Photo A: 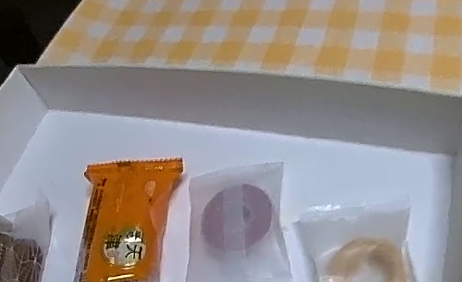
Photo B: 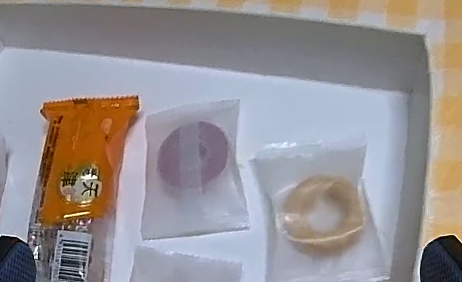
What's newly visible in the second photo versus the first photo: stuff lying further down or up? Down
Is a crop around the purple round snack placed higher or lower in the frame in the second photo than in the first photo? Higher
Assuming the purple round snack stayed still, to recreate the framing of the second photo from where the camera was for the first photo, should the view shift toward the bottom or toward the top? Toward the bottom
